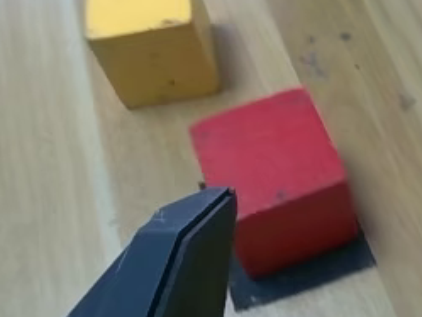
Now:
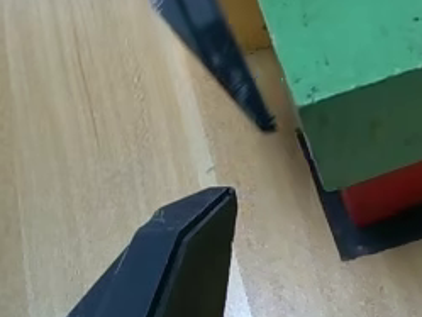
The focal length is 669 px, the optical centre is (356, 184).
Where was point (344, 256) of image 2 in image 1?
[238, 307]
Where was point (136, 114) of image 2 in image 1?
[43, 166]
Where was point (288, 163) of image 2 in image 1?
hidden
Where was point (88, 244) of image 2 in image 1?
out of view
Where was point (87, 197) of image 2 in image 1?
out of view
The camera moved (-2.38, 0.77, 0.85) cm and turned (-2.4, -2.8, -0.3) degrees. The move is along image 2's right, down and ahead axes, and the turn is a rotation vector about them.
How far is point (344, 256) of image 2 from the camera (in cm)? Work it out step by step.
Same point in image 1: (238, 307)
Lens distortion: small
With the camera's turn undone = (238, 307) rotated by (2.4, 2.8, 0.3) degrees = (272, 277)
Shift in x = 272 - 344 = -72 px
Pixels from centre = 272 - 356 = -84 px
Depth = (focal length * move right - pixels from centre * move ahead) / shift = (669 * (-2.38) - (-84) * 0.85) / (-72) = (-1592.22 - (-71.4)) / (-72) = -1520.82 / (-72) = 21.1 cm
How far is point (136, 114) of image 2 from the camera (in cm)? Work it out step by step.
Same point in image 1: (43, 166)
Lens distortion: small
With the camera's turn undone = (43, 166) rotated by (2.4, 2.8, 0.3) degrees = (82, 137)
Shift in x = 82 - 136 = -54 px
Pixels from centre = 82 - 356 = -274 px
Depth = (focal length * move right - pixels from centre * move ahead) / shift = (669 * (-2.38) - (-274) * 0.85) / (-54) = (-1592.22 - (-232.9)) / (-54) = -1359.32 / (-54) = 25.2 cm
